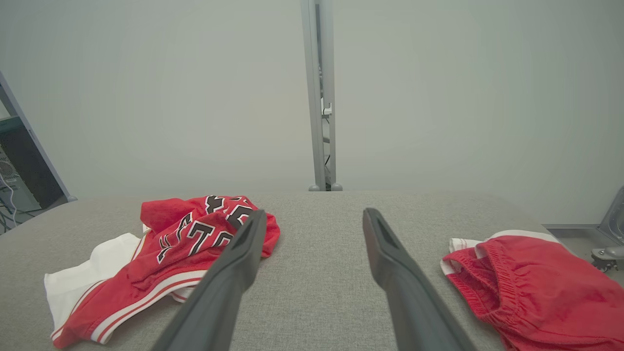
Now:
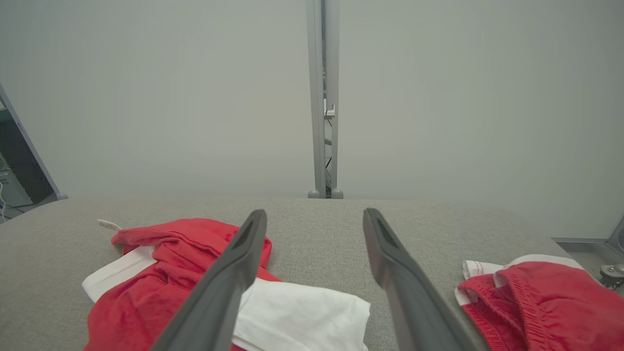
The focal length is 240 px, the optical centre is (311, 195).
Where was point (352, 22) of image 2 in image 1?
[345, 24]
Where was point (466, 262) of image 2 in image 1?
[452, 239]
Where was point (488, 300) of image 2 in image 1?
[469, 268]
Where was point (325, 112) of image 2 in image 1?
[323, 111]
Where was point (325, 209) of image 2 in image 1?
[325, 199]
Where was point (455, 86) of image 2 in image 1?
[444, 82]
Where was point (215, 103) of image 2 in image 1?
[217, 105]
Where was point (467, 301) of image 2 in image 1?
[451, 271]
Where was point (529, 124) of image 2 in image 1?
[517, 115]
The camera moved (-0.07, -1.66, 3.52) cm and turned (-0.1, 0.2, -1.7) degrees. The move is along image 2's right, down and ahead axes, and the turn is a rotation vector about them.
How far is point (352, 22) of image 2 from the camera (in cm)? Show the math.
In image 1: (345, 24)
Lens distortion: small
With the camera's turn undone = (345, 24) rotated by (0.1, -0.2, 1.7) degrees = (349, 25)
Shift in x = 349 - 352 = -3 px, too small to triangulate
Depth by eye: about 56.8 cm
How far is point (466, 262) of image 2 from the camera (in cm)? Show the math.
In image 1: (452, 239)
Lens distortion: small
With the camera's turn undone = (452, 239) rotated by (0.1, -0.2, 1.7) degrees = (449, 243)
Shift in y = 243 - 262 = -19 px
Pixels from centre = 243 - 195 = 48 px
Depth = (focal length * move down - pixels from centre * move ahead) / shift = (240 * (-1.66) - 48 * 3.52) / (-19) = (-398.4 - 168.96) / (-19) = -567.36 / (-19) = 29.9 cm
